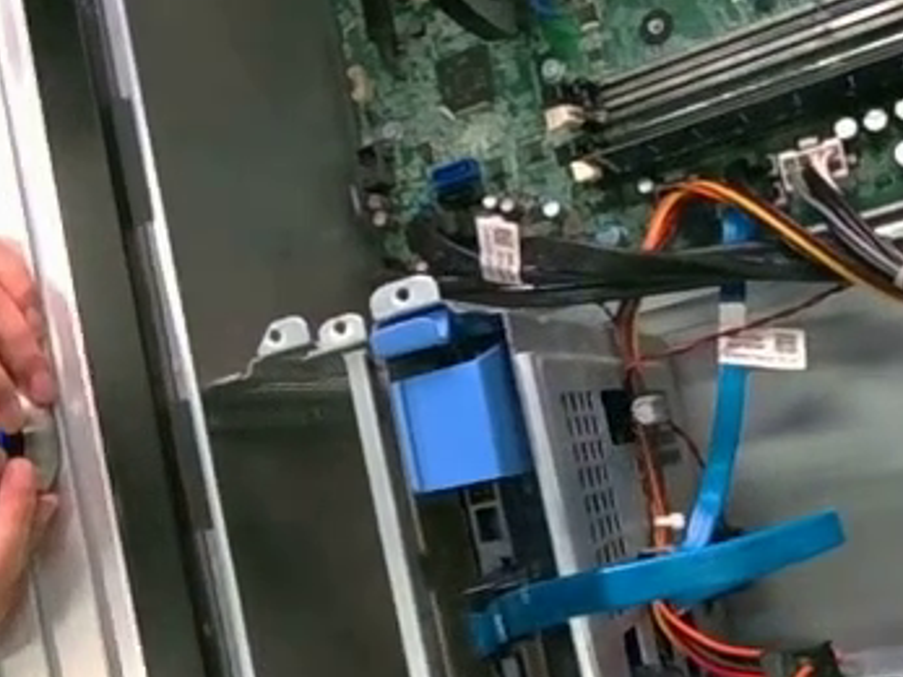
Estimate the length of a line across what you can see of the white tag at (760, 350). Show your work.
Actual span ~ 2.5 cm
Opposite edges: (719, 350), (805, 350)
Apparent span = 805 - 719 = 86 px
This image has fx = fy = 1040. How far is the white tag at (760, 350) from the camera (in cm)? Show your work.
Depth = focal length * actual span / apparent span = 1040 * 2.5 / 86 = 30.2 cm
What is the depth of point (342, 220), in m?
0.372
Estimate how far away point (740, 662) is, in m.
0.256
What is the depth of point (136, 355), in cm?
24.8
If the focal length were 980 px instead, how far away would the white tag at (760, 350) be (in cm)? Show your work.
Depth = focal length * actual span / apparent span = 980 * 2.5 / 86 = 28.5 cm
